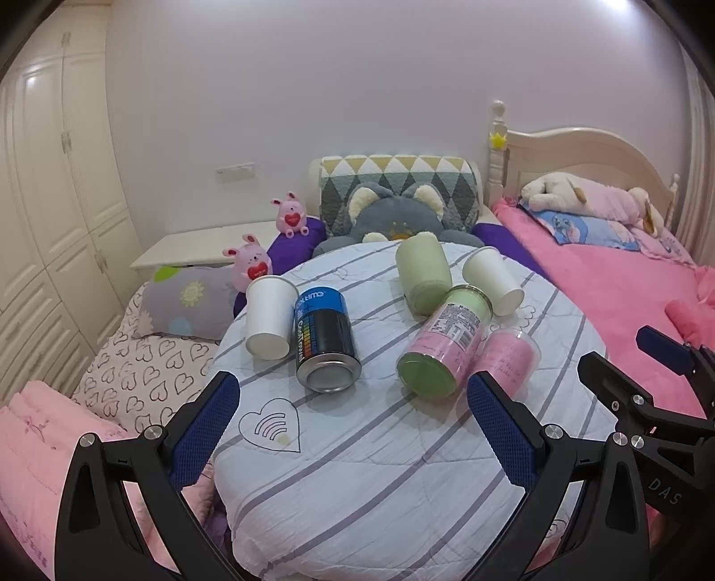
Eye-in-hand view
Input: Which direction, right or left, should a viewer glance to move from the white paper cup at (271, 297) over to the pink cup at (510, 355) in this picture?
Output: right
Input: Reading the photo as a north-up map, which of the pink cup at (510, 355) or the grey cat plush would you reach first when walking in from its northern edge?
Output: the grey cat plush
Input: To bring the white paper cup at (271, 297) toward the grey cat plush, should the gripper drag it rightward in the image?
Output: yes
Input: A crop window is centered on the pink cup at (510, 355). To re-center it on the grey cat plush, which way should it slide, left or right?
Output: left
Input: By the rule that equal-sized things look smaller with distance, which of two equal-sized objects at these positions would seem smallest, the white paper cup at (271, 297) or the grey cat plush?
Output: the grey cat plush
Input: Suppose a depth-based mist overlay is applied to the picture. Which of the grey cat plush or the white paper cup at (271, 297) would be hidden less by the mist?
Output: the white paper cup
